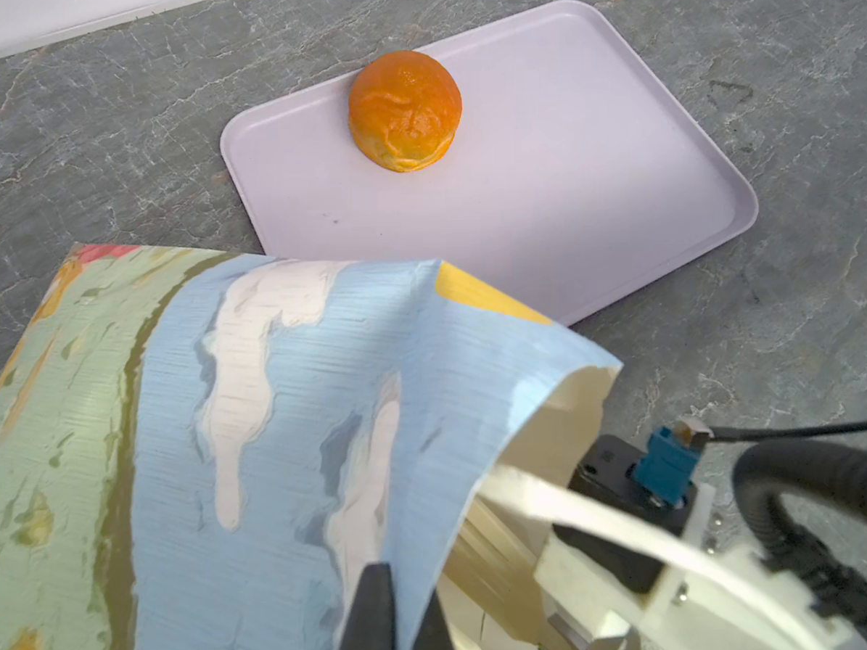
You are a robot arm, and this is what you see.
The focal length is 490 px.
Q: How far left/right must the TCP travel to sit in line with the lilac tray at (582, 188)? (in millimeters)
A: 168 mm to the right
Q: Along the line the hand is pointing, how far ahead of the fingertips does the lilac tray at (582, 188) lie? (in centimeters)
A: roughly 34.4 cm
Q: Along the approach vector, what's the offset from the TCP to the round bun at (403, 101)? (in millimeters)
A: roughly 341 mm
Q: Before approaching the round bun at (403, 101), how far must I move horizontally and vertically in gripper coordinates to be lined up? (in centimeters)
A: 1.8 cm to the right, then 5.6 cm up
